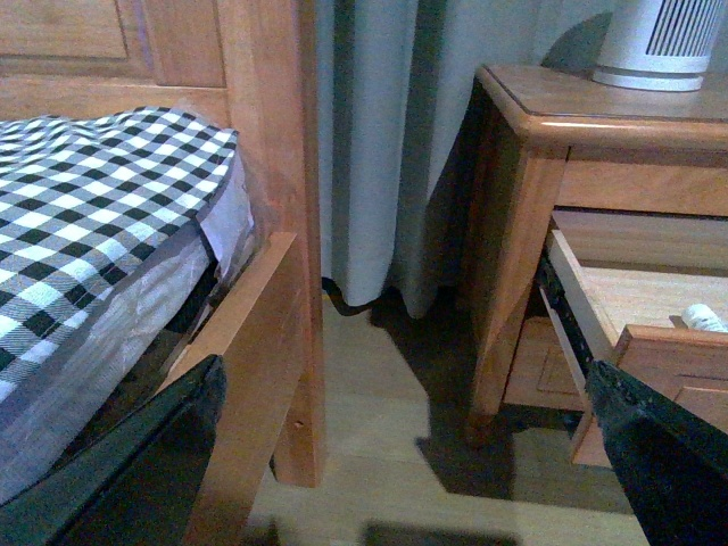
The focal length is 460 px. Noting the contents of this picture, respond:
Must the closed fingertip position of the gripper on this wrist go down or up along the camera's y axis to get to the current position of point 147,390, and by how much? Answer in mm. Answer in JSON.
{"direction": "down", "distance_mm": 36}

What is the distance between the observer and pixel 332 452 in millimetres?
680

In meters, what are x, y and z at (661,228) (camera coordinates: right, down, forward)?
(0.305, -0.053, 0.460)

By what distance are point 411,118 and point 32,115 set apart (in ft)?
1.810

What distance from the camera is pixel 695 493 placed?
0.240 ft

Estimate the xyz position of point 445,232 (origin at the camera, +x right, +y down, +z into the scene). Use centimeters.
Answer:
(15.6, -8.9, 86.6)

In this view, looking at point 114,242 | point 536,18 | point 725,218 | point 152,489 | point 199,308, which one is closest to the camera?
point 152,489

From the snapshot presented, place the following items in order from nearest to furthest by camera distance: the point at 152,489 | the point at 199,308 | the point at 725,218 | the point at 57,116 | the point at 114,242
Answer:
the point at 152,489, the point at 114,242, the point at 199,308, the point at 57,116, the point at 725,218

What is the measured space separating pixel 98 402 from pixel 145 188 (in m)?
0.123

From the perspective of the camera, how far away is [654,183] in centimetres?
43.4

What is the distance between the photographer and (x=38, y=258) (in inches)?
7.59

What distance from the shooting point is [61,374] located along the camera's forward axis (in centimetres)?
19.3

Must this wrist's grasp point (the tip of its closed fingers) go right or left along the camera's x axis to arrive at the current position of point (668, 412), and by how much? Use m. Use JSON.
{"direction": "right", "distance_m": 0.046}

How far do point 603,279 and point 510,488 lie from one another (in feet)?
1.124

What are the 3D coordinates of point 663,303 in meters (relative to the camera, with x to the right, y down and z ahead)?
(0.278, 0.022, 0.417)

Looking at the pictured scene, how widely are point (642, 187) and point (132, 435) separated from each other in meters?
0.489

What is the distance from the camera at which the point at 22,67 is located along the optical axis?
1.210 ft

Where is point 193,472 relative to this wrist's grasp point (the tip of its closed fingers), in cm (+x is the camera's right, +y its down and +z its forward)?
(-4.2, 1.6, -1.3)

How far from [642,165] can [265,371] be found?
39.0cm

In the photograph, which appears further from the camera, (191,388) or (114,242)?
(114,242)

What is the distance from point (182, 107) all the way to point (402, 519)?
547 millimetres

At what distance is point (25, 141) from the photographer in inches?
12.28

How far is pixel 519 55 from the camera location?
707 mm

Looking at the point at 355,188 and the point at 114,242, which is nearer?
the point at 114,242

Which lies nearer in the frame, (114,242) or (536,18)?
(114,242)

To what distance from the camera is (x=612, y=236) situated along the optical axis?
0.471 meters

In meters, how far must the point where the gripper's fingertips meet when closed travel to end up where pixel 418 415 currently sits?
0.671
